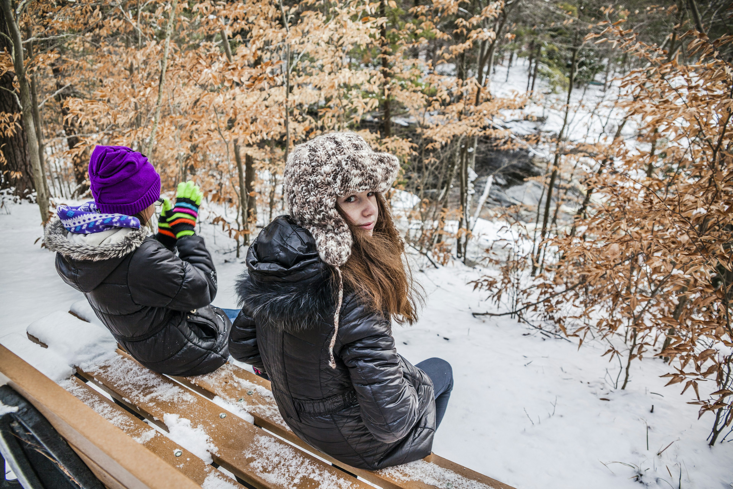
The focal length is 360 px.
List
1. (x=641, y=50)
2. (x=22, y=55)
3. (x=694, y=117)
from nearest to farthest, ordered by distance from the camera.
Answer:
(x=694, y=117) → (x=641, y=50) → (x=22, y=55)

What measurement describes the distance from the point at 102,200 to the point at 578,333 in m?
4.41

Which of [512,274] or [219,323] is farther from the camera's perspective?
[512,274]

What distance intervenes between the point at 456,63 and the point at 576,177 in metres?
5.96

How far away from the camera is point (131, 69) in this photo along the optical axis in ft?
16.7

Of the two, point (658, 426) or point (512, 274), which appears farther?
point (512, 274)

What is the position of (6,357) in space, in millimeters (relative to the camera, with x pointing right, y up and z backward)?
(-1246, -392, -1247)

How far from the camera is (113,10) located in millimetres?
3719

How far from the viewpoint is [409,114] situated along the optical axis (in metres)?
11.3

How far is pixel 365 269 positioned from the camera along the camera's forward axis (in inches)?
54.6

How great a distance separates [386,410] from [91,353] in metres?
1.94

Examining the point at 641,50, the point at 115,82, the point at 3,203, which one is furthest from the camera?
the point at 3,203

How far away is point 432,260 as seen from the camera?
629cm

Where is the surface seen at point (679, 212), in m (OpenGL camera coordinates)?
(1.86, 0.19, -2.14)

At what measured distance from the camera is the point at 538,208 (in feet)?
27.0

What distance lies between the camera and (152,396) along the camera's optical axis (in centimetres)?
189

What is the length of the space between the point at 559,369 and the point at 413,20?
28.1 ft

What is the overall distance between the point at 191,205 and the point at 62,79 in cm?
754

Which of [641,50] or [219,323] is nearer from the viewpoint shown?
[219,323]

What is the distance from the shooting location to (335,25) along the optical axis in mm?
4391

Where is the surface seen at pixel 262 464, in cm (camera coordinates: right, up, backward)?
(-44, -93, -152)

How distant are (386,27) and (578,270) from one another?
6.94 metres

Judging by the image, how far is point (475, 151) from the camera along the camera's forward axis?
8555 mm
